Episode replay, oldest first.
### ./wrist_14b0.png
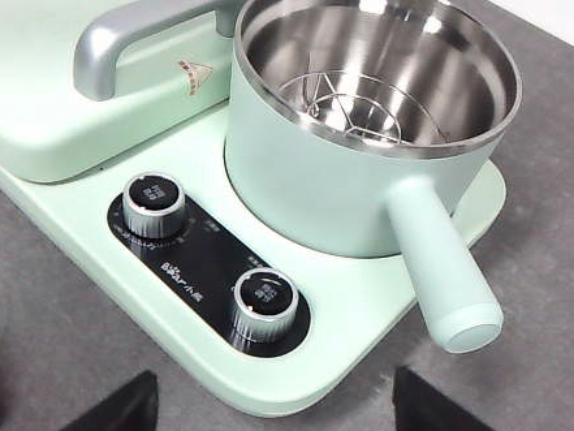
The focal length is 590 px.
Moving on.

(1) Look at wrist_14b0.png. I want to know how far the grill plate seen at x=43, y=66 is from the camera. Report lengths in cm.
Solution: 35.1
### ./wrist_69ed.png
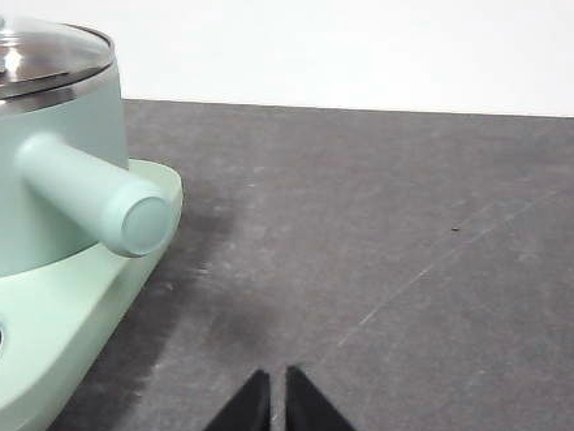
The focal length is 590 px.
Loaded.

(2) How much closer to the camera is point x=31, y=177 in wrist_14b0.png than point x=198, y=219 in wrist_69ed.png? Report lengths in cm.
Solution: 13.5
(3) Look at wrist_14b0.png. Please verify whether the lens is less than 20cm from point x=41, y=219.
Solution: Nope
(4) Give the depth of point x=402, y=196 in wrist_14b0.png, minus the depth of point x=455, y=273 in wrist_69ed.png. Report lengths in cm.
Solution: -10.8
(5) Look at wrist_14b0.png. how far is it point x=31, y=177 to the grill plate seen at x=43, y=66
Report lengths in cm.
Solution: 6.9
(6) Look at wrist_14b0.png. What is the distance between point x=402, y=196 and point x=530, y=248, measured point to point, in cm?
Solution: 20.6
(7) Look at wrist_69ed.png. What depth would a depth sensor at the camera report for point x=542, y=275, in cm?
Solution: 39.8
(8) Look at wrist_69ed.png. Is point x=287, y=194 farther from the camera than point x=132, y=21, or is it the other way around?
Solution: point x=132, y=21
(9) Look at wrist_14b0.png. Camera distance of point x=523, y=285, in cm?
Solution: 42.3
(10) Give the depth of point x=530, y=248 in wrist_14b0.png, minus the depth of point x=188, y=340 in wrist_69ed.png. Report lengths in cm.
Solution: 11.6
